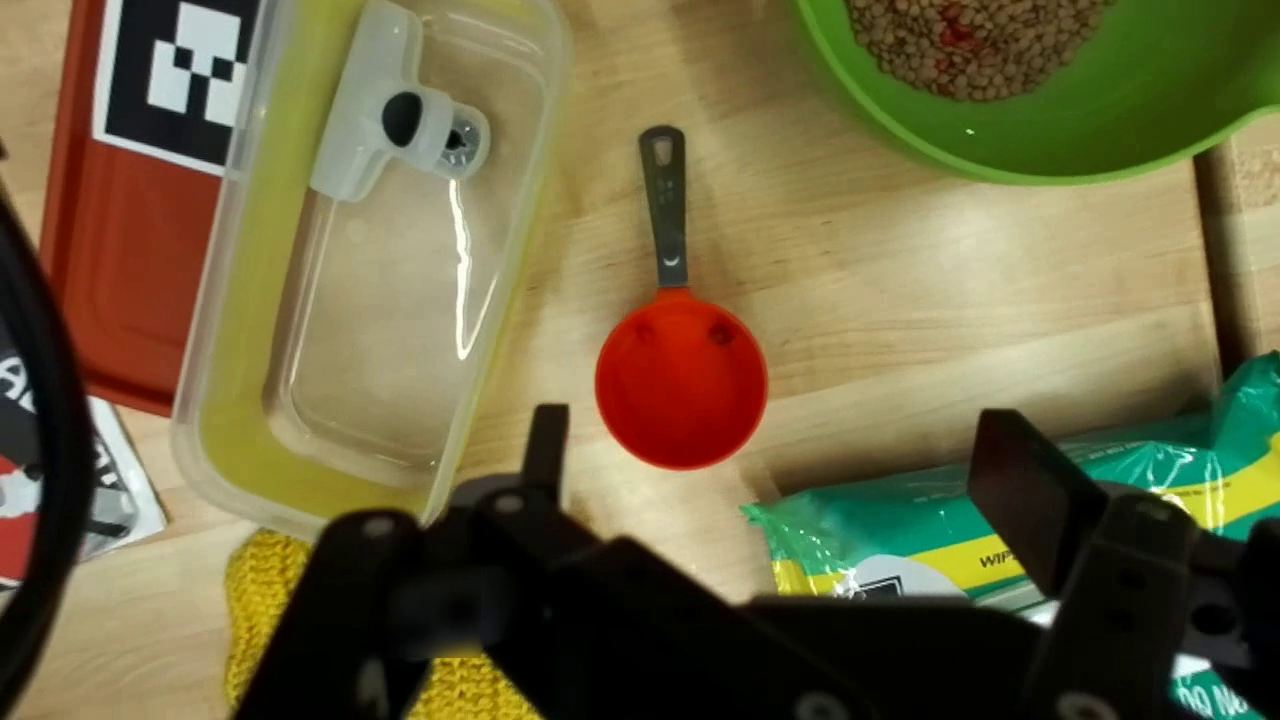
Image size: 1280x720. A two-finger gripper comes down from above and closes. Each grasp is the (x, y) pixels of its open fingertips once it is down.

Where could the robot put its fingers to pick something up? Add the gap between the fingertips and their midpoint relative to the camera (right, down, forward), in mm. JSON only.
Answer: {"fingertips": [[581, 378], [765, 315]], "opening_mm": 89, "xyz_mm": [14, -6, 336]}

